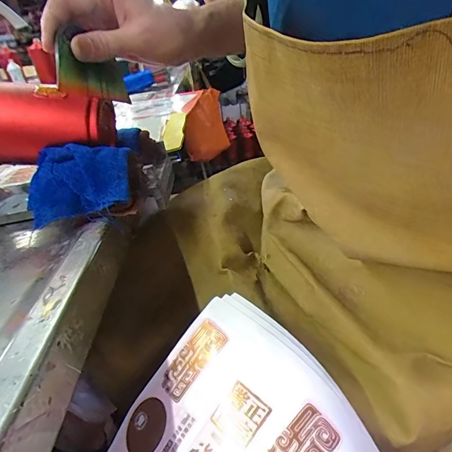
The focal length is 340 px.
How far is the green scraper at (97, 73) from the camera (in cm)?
30.4
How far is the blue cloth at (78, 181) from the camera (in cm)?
32.7
